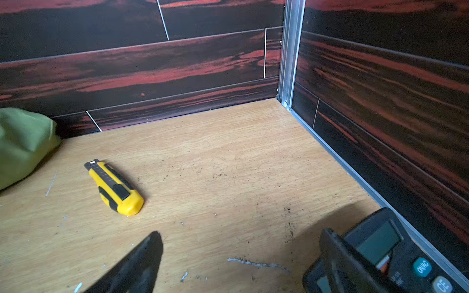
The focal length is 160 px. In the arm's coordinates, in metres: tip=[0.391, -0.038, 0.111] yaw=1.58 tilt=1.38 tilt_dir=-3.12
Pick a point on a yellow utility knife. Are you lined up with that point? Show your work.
Yellow utility knife: at (121, 197)
Going straight down, the gripper lands at: (245, 292)
Offset right in the image ≈ -0.165 m
Offset up in the image ≈ 0.094 m
Image right, in the arm's axes = (cos(yaw), sin(yaw)) = (cos(1.58), sin(1.58)) = (-0.009, 1.000)
Image up, in the arm's axes = (-sin(yaw), cos(yaw)) = (-1.000, -0.009)
Move = offset right × image right + offset up × image up = -0.165 × (-0.009, 1.000) + 0.094 × (-1.000, -0.009) = (-0.093, -0.166) m
Target = tip + move = (0.391, -0.038) + (-0.093, -0.166) = (0.298, -0.204) m
Distance to move = √((-0.093)² + (-0.166)²) = 0.190 m
Lined up (within 0.02 m)? 0.190 ≥ 0.02, so no
